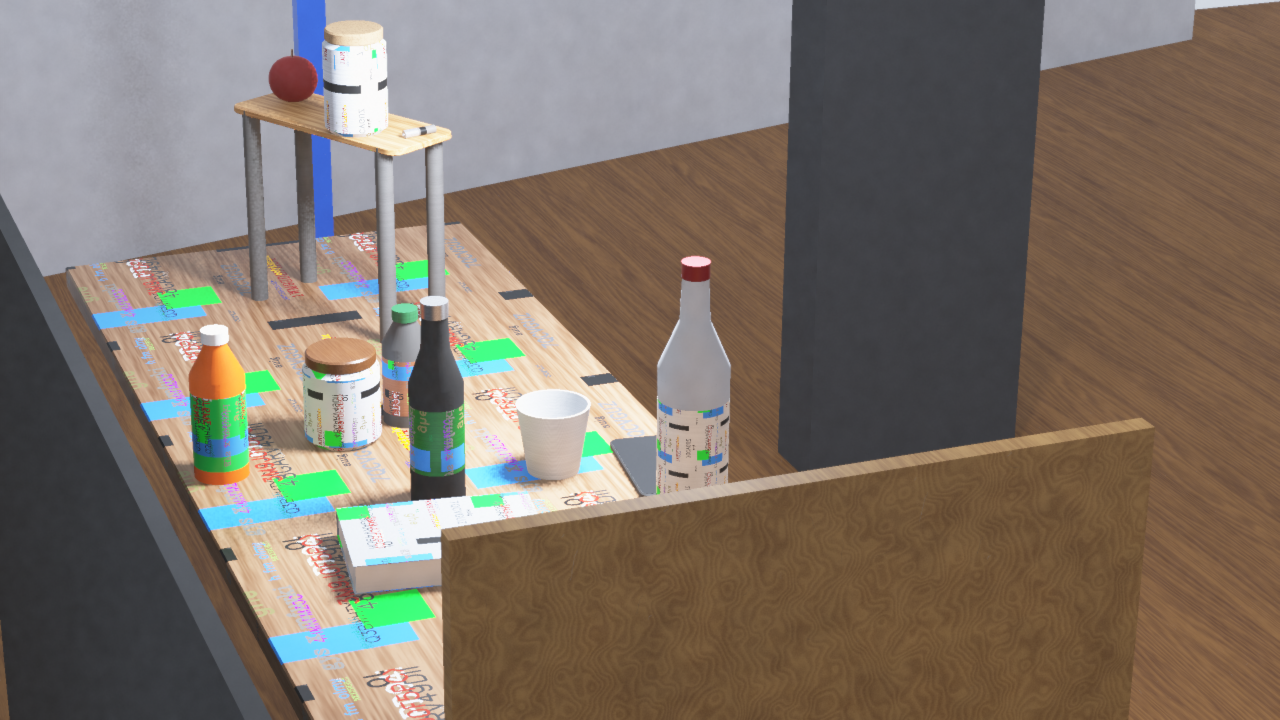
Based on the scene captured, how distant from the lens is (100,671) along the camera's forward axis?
275.7 cm

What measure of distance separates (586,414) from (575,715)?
965 millimetres

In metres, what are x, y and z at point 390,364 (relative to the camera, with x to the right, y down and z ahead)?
(-0.287, 0.005, 2.992)

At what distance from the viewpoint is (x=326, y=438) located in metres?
2.947

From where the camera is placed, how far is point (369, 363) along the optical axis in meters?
2.936

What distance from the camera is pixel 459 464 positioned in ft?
9.213

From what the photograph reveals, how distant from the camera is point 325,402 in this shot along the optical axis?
2.930 meters

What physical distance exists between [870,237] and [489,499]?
7.265ft

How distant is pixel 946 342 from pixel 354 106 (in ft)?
6.835

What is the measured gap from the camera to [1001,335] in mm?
5056

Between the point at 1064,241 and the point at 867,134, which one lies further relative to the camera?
the point at 1064,241

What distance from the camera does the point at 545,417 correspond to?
2927mm

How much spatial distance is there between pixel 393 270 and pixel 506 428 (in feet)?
1.042

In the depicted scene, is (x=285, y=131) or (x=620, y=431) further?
(x=285, y=131)

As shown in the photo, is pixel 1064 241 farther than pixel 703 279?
Yes

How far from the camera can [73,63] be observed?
590.5cm

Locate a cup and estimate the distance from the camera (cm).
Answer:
[553, 432], 285.6 cm

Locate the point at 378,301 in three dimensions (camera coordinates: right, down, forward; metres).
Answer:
(-0.342, -0.076, 3.399)
